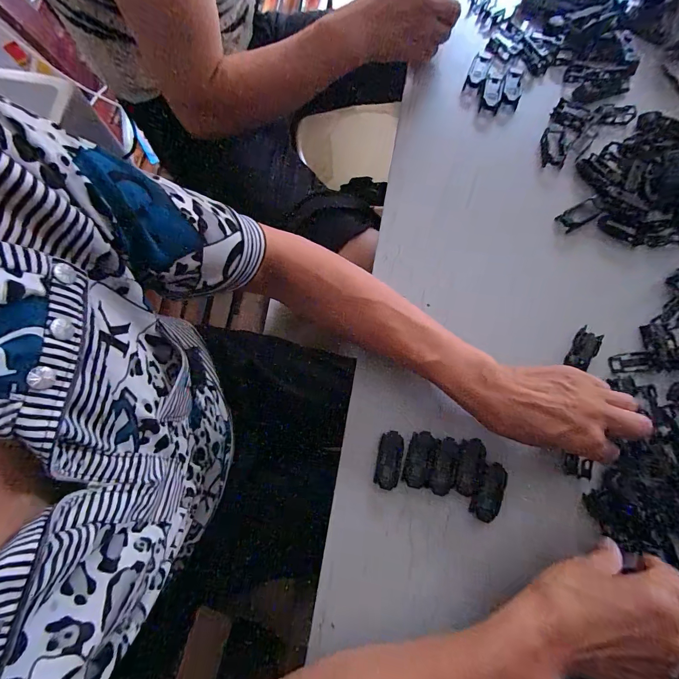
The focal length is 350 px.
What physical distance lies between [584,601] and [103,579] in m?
0.307

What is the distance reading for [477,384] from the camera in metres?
0.292

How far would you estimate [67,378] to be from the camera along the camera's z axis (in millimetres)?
178

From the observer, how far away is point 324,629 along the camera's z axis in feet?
0.990

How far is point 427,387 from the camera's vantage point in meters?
0.349

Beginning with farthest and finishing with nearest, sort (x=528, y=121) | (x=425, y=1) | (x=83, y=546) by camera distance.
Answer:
(x=528, y=121) → (x=425, y=1) → (x=83, y=546)

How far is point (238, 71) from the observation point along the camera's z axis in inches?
16.26

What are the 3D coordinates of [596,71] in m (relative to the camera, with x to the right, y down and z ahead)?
(0.315, -0.328, 0.427)

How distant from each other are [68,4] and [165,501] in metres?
0.553

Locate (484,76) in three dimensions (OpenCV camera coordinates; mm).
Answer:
(176, -319, 424)

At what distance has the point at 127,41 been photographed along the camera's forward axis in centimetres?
42.7

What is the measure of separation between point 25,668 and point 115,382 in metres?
0.138

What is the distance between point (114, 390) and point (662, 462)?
1.491ft

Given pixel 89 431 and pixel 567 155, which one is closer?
pixel 89 431

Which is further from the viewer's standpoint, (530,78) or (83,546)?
(530,78)

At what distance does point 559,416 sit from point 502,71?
0.417 meters

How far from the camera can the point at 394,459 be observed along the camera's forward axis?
1.066ft

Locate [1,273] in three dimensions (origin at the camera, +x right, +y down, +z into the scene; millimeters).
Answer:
(-154, -30, 159)

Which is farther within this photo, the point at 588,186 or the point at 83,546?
the point at 588,186

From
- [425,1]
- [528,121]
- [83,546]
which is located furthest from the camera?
[528,121]

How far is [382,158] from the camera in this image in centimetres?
89.5

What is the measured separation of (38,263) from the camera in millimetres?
175

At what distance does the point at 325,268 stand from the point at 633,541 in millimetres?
358
